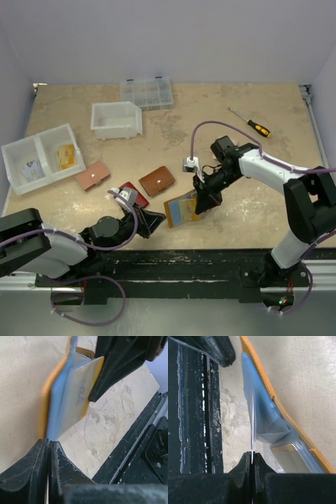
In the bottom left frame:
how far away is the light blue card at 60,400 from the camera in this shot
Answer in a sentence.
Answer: Seen from the camera, the light blue card at 60,400 lies at a depth of 16.3 cm.
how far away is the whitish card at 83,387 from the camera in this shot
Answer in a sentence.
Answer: Seen from the camera, the whitish card at 83,387 lies at a depth of 19.8 cm.
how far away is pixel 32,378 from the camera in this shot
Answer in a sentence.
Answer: Seen from the camera, pixel 32,378 lies at a depth of 26.3 cm.
